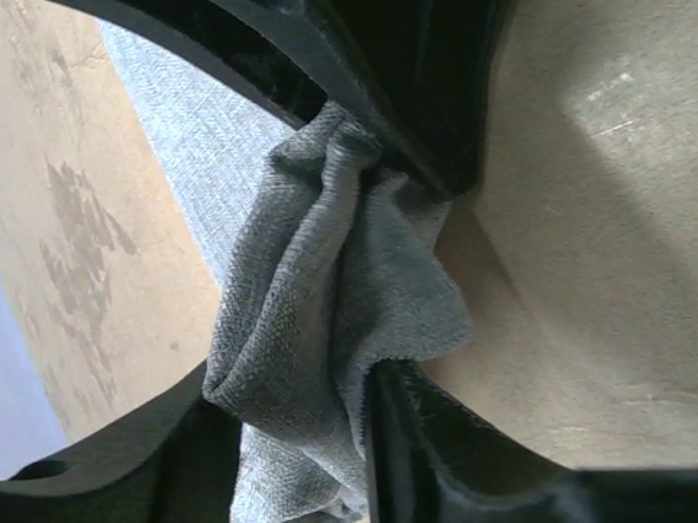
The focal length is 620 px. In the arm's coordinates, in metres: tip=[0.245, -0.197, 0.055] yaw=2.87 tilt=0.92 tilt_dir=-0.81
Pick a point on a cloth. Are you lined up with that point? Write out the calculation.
Cloth: pixel (330, 286)
Where the gripper would land, going straight down: (435, 294)
Error right in the picture ~ 0.014 m, ignoring height (the point only appears left of the landing spot because of the viewpoint)
Error up in the picture ~ 0.025 m
Picture right, in the arm's axes = (cos(yaw), sin(yaw)) = (cos(2.87), sin(2.87)) = (-0.963, 0.268)
Picture up, in the arm's axes = (-sin(yaw), cos(yaw)) = (-0.268, -0.963)
Move = error right * picture right + error up * picture up = 0.014 * (-0.963, 0.268) + 0.025 * (-0.268, -0.963) = (-0.020, -0.020) m
Target = tip + move = (0.245, -0.197) + (-0.020, -0.020) = (0.225, -0.217) m
Distance to move = sqrt((-0.020)**2 + (-0.020)**2) = 0.028 m
Lined up (within 0.02 m)? 0.028 >= 0.02, so no
